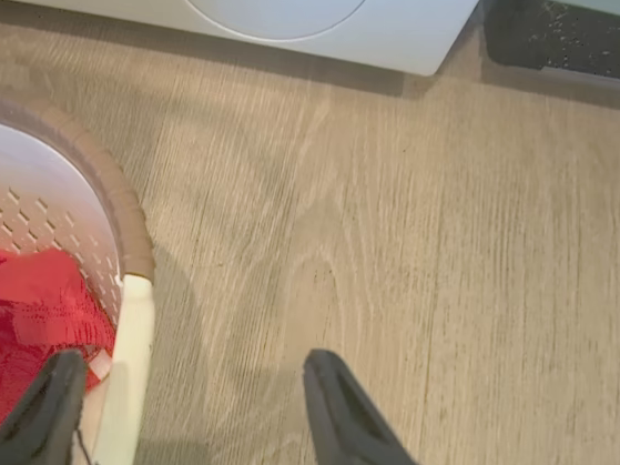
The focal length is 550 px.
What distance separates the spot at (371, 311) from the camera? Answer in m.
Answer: approx. 0.331 meters
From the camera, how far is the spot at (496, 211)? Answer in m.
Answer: approx. 0.376 meters
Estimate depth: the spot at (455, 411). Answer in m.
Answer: approx. 0.317 meters
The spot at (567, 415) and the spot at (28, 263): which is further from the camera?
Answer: the spot at (567, 415)
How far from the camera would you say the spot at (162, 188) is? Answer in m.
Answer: approx. 0.334 meters
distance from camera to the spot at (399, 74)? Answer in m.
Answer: approx. 0.402 meters
